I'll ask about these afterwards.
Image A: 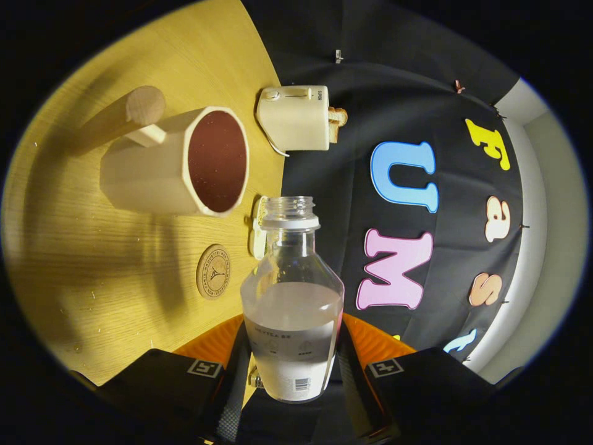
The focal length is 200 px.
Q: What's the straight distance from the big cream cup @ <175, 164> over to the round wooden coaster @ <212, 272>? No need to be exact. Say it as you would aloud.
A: Twenty-one centimetres.
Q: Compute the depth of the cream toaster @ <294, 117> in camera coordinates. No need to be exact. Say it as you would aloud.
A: Thirty-eight centimetres.
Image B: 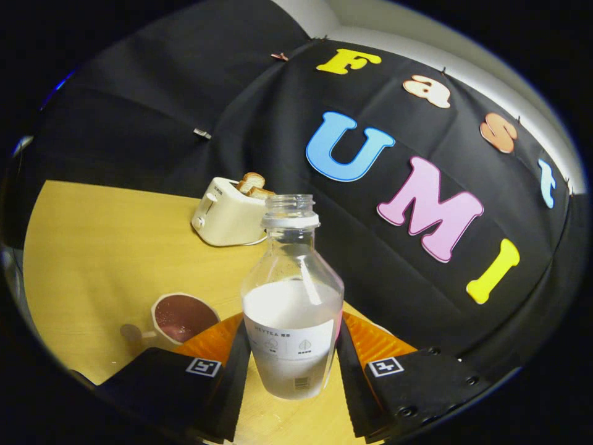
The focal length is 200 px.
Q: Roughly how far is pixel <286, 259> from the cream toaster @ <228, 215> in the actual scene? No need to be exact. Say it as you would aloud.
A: Thirty-nine centimetres.
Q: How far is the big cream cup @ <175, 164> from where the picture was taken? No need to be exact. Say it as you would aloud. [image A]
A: Eight centimetres.
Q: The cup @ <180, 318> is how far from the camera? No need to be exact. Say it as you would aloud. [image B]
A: Eighteen centimetres.
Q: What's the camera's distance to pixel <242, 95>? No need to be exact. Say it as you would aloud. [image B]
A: Ninety-two centimetres.
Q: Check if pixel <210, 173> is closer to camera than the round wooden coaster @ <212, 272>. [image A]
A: Yes.
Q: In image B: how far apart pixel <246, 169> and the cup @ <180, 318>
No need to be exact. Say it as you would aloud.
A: Eighty-eight centimetres.
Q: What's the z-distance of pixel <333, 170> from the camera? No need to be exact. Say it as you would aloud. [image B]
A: Seventy-five centimetres.
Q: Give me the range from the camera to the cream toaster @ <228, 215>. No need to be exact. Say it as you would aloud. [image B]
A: Forty-six centimetres.
